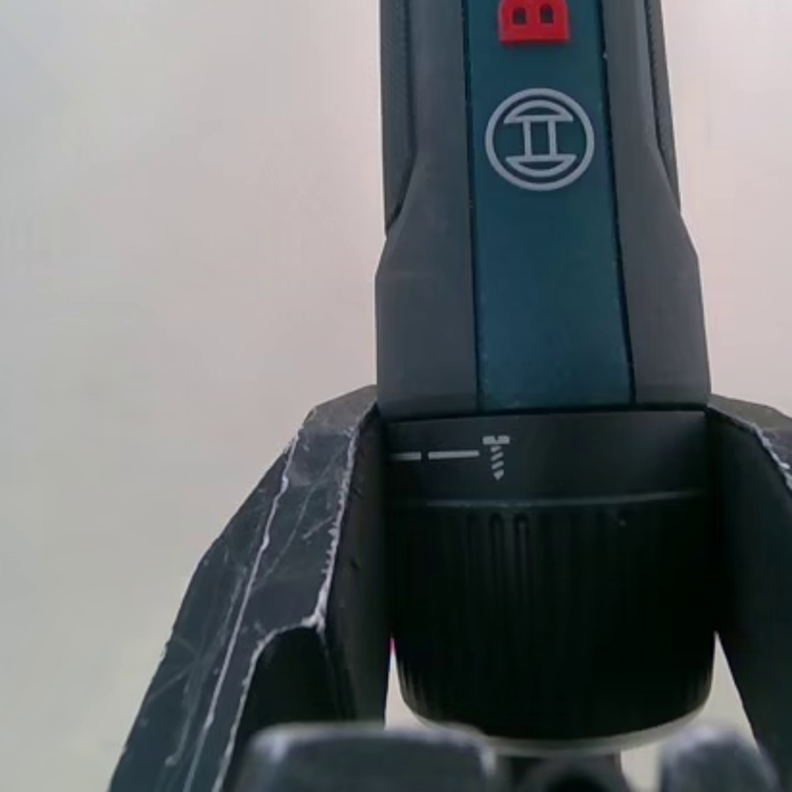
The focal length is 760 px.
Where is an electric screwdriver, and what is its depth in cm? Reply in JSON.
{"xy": [546, 377], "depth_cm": 7.8}
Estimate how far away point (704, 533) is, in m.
0.081
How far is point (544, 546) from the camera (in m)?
0.075
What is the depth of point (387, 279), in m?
0.086
